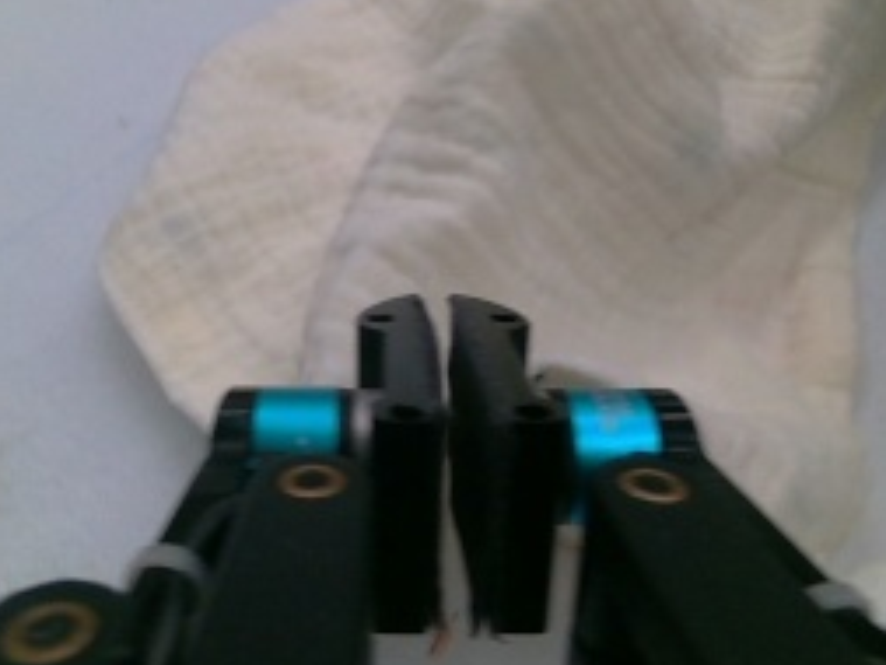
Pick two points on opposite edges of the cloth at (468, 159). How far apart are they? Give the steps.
True size ≈ 18.4 cm
Edge pixels: (185, 100), (854, 241)
Size in pixels = sqrt((854 - 185)^2 + (241 - 100)^2) = 684 px
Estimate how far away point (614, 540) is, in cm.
6.7
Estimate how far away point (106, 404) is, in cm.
18.0
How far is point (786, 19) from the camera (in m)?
0.213
